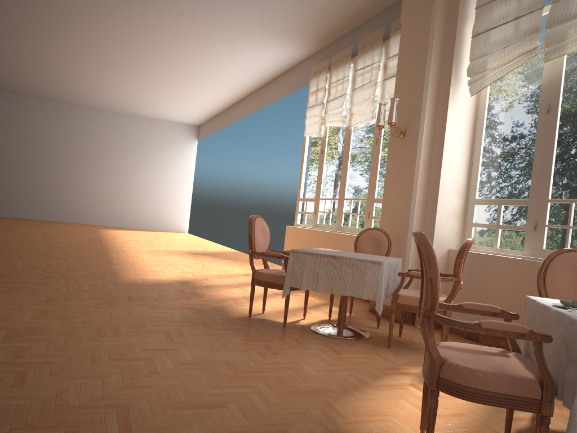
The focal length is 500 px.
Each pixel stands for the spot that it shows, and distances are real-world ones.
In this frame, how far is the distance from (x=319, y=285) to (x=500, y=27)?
2872 millimetres

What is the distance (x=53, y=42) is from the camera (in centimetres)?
1024

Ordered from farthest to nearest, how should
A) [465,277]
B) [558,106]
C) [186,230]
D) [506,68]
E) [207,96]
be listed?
[186,230], [207,96], [465,277], [506,68], [558,106]

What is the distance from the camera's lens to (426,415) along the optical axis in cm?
228

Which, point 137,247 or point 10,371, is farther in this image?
point 137,247

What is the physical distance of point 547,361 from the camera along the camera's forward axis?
1997 mm

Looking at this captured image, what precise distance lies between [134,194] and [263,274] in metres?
14.5

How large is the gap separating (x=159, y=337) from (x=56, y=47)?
30.5 ft

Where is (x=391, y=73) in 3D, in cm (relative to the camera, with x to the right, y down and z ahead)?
(132, -192, 642)

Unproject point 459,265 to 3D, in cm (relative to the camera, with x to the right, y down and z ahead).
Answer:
(130, 33, 379)

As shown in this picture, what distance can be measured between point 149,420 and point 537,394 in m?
1.56

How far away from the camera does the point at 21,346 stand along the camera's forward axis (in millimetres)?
2969

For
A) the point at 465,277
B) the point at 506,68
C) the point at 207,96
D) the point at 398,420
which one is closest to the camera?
the point at 398,420

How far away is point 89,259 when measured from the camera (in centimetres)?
748

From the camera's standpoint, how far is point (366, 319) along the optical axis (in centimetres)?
505

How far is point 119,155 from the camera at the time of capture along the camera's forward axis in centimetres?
1753

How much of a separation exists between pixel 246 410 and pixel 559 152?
3296mm

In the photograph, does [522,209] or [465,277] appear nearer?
[522,209]

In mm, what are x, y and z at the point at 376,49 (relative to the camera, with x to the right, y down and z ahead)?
(1207, -2377, 6881)

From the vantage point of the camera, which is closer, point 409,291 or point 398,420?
point 398,420

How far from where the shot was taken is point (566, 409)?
9.50 feet

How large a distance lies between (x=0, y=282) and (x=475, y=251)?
4659mm

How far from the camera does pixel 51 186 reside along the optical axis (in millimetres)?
16778
